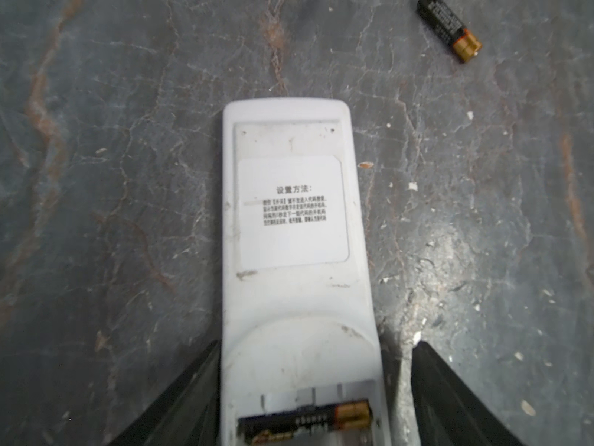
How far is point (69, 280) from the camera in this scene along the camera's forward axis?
10.7 cm

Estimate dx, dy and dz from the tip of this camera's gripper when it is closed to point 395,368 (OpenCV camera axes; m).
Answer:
(0.034, 0.009, 0.007)

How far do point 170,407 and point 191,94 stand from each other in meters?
0.12

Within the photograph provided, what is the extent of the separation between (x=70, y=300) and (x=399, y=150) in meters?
0.15

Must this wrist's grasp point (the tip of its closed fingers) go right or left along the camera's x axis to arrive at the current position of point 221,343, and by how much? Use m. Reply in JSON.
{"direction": "left", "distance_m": 0.035}

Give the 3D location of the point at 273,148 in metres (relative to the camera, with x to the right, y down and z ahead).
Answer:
(-0.009, -0.029, 0.103)

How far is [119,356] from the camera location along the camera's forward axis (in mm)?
103

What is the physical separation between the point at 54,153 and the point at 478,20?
0.23 m

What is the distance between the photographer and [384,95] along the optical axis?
12.6cm

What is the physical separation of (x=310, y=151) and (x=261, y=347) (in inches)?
2.81

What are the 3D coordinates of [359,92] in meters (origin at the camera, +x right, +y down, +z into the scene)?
(0.033, -0.064, 0.126)

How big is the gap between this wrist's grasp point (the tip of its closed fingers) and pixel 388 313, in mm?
36

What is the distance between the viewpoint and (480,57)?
132mm

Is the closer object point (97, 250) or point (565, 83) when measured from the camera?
point (97, 250)

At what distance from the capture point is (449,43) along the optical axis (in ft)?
0.43

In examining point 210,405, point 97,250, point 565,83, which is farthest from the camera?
point 565,83

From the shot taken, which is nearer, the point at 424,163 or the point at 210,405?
the point at 210,405

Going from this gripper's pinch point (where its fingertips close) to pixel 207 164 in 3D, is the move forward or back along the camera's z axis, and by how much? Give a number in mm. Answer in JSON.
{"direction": "forward", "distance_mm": 22}

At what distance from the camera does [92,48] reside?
12.7 cm

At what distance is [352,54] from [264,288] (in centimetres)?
12.1

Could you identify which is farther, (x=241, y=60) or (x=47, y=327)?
(x=241, y=60)

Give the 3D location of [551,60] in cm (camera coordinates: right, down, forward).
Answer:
(15.3, -9.1, 13.4)

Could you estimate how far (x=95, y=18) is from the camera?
130 mm

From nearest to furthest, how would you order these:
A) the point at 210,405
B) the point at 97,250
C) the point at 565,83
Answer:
1. the point at 210,405
2. the point at 97,250
3. the point at 565,83

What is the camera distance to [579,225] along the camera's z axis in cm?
11.5

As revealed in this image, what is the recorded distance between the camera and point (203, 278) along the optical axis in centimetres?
10.8

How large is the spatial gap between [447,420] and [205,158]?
12.6 centimetres
